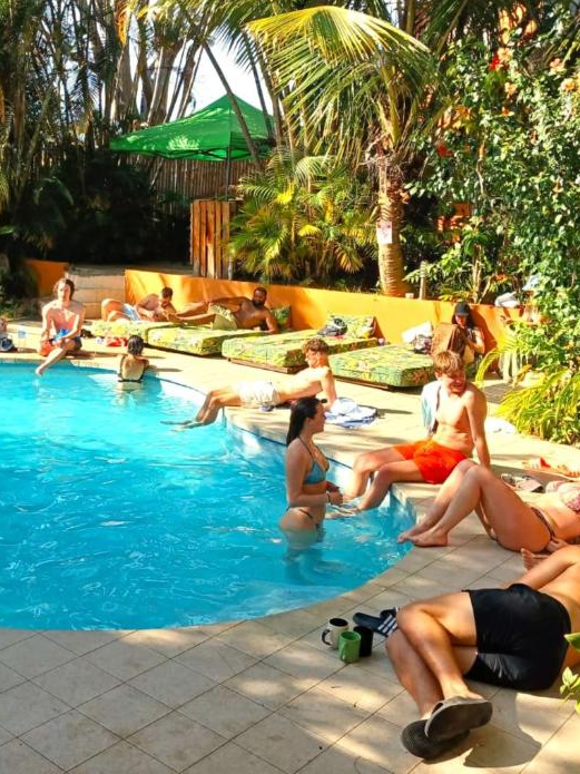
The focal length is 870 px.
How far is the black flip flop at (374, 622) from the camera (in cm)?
444.5
